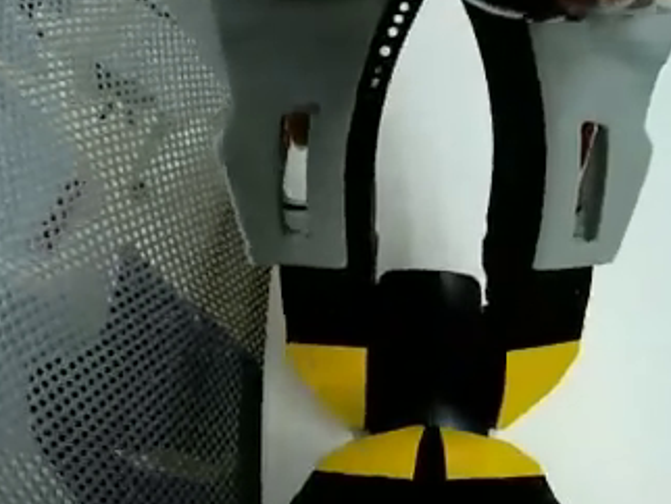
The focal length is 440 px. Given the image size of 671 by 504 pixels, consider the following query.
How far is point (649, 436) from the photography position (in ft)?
0.41

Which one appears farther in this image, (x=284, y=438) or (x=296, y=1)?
(x=284, y=438)

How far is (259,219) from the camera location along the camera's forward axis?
0.09 metres

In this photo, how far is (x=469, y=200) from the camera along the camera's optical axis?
0.18 m

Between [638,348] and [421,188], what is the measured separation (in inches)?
4.62

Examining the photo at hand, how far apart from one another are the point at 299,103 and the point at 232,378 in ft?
0.38

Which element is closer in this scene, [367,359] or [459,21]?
[367,359]

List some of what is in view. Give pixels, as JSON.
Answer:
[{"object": "remote", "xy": [428, 317]}]

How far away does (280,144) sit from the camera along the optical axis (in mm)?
79

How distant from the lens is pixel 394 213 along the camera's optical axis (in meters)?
0.19

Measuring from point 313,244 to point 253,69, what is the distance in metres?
0.04

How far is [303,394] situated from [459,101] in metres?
0.16

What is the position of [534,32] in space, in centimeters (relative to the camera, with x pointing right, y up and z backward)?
(3.2, 3.6, -6.0)

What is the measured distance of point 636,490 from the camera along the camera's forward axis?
0.12 m

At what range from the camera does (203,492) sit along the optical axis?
0.14m

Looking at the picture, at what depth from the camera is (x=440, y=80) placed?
0.22 meters

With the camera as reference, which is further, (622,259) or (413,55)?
(413,55)

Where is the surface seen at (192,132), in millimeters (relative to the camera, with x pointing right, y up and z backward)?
(-66, 52, -186)
